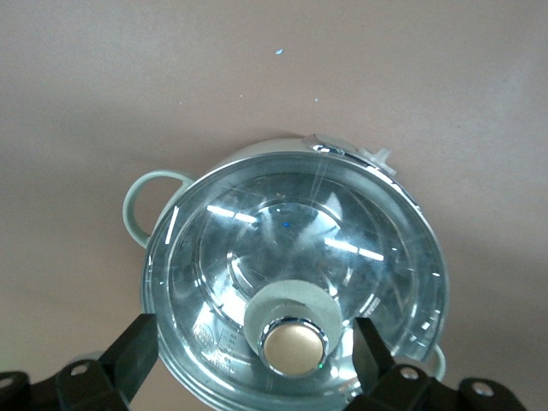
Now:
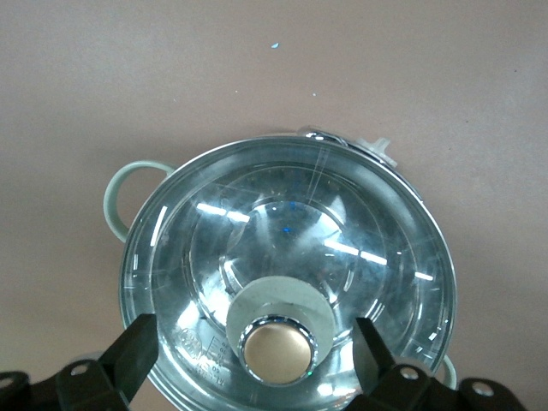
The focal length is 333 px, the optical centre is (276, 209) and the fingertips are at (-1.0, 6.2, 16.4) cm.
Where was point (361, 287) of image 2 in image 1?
[359, 281]
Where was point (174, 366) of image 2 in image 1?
[190, 358]
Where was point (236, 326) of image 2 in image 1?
[254, 325]
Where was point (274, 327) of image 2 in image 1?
[289, 327]
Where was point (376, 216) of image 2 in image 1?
[373, 216]
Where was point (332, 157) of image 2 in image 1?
[335, 167]
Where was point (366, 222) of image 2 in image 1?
[364, 221]
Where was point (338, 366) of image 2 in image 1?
[341, 351]
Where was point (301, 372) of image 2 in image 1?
[314, 365]
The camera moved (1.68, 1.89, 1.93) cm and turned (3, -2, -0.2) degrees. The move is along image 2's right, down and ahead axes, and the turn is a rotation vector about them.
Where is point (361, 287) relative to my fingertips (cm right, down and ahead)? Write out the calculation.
Match in image 1: (359, 281)
Lens distortion: small
With the camera's turn undone = (359, 281) rotated by (-3, 2, 0.2) degrees = (372, 301)
Disparity in y = 301 − 287 = 14 px
Pixels from centre = 301 − 209 = 92 px
Depth = (focal length × move down − pixels from centre × move ahead) / disparity = (333 × 1.89 − 92 × 1.93) / 14 = (629.37 − 177.56) / 14 = 451.81 / 14 = 32.3 cm
Right of the camera = (x − centre x) × depth / focal length = (361 − 276) × 32.3 / 333 = 8.2 cm
Down from the camera = (y − centre y) × depth / focal length = (287 − 209) × 32.3 / 333 = 7.6 cm
From the fingertips = (right, down, depth) − fingertips = (8.2, 7.6, 32.3) − (-1.0, 6.2, 16.4) = (9.2, 1.4, 15.9) cm
Between the fingers? no
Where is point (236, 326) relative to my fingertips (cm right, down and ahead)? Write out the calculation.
Match in image 1: (254, 325)
Lens distortion: small
With the camera's turn undone = (254, 325) rotated by (-3, 2, 0.2) degrees = (265, 345)
Disparity in x = 265 − 236 = 29 px
Pixels from centre = 265 − 276 = -11 px
Depth = (focal length × move right − pixels from centre × move ahead) / disparity = (333 × 1.68 − (-11) × 1.93) / 29 = (559.44 − (-21.23)) / 29 = 580.67 / 29 = 20.0 cm
Right of the camera = (x − centre x) × depth / focal length = (236 − 276) × 20.0 / 333 = -2.4 cm
Down from the camera = (y − centre y) × depth / focal length = (326 − 209) × 20.0 / 333 = 7.0 cm
From the fingertips = (right, down, depth) − fingertips = (-2.4, 7.0, 20.0) − (-1.0, 6.2, 16.4) = (-1.4, 0.8, 3.6) cm
Between the fingers? no
